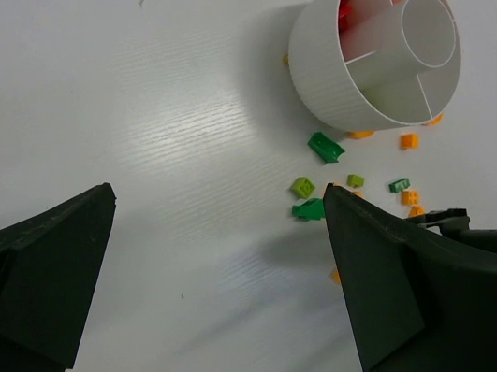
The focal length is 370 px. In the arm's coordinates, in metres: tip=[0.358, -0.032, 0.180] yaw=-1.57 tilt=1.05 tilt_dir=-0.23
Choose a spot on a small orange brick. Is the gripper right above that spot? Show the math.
Small orange brick: at (410, 140)
Going straight down, the gripper lands at: (149, 196)
Error right in the picture ≈ 0.296 m
Error up in the picture ≈ 0.062 m
Picture right, in the arm's axes = (cos(yaw), sin(yaw)) = (cos(-1.57), sin(-1.57)) = (0.001, -1.000)
Picture up, in the arm's axes = (-sin(yaw), cos(yaw)) = (1.000, 0.001)
Move = error right × picture right + error up × picture up = 0.296 × (0.001, -1.000) + 0.062 × (1.000, 0.001) = (0.062, -0.296) m
New position = tip + move = (0.358, -0.032) + (0.062, -0.296) = (0.420, -0.328) m
Distance to move = √(0.062² + (-0.296)²) = 0.302 m
Lined up (within 0.02 m)? 0.302 ≥ 0.02, so no
